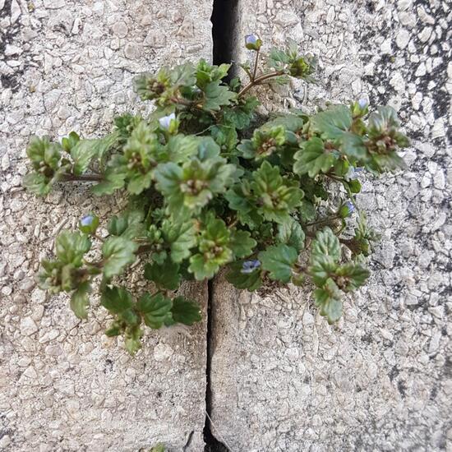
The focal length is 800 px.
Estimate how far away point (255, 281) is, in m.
0.23
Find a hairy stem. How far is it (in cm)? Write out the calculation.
Pixel: (259, 81)
Opposite edges: (237, 94), (281, 70)
Apparent size = √((281 − 237)² + (94 − 70)²) = 50 px
Real size ≈ 1.5 cm
Distance = focal length × real size ÷ apparent size = 800 × 1.5 ÷ 50 = 24.0 cm
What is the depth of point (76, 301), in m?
0.21
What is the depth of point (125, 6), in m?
0.25
